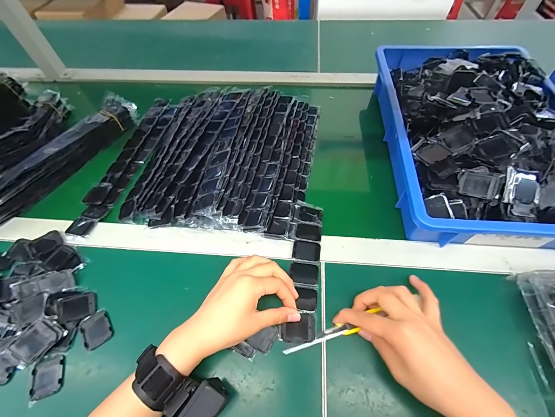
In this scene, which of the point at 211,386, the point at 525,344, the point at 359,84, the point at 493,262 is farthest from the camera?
the point at 359,84

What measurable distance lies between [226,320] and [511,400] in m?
0.34

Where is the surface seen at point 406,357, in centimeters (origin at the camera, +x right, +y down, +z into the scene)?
(12.3, 14.0, 24.7)

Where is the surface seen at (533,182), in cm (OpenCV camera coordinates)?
(31.7, -3.3, 32.3)

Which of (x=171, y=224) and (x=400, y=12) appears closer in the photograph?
(x=171, y=224)

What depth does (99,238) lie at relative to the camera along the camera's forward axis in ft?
1.31

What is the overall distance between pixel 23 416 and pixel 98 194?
0.30 m

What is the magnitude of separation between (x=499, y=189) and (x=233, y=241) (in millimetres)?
357

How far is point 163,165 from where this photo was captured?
1.519 ft

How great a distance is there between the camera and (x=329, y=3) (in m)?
1.06

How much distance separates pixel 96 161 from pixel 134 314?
31.7 centimetres

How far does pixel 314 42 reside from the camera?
72.6 centimetres

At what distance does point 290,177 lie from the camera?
0.45 meters

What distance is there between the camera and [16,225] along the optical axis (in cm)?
42.3

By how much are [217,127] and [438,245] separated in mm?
433

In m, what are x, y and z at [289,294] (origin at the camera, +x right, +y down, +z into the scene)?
(0.015, 0.106, 0.319)

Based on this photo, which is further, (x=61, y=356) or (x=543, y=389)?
(x=61, y=356)

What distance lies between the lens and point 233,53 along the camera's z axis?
0.71 m

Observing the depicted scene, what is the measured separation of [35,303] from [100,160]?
26.9 centimetres

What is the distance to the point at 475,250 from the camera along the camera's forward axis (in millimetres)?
364

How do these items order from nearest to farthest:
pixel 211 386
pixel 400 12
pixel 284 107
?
pixel 211 386, pixel 284 107, pixel 400 12

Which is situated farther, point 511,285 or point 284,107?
point 284,107

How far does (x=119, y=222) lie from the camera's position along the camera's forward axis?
417 mm
